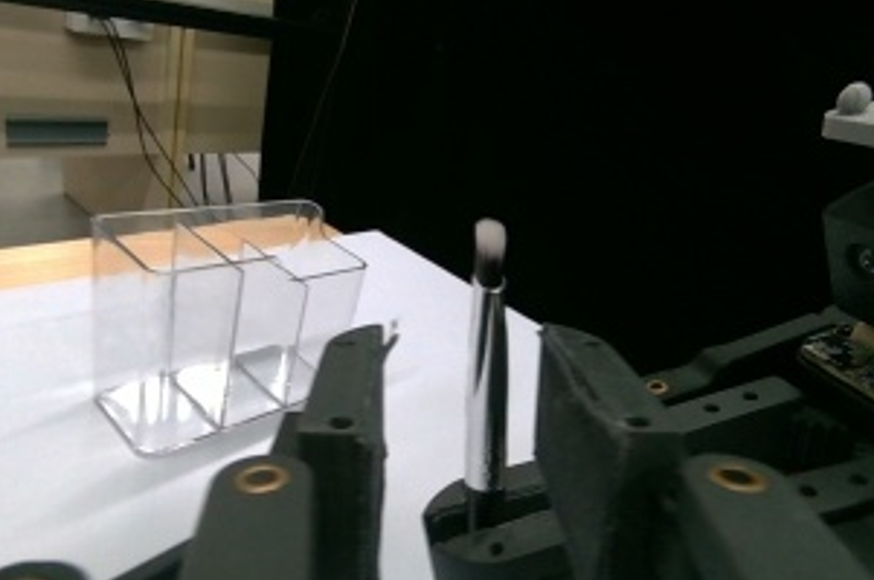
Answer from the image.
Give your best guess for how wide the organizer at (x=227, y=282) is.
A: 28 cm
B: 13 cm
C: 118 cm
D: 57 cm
B
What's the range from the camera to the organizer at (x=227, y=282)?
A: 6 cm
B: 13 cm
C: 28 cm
C
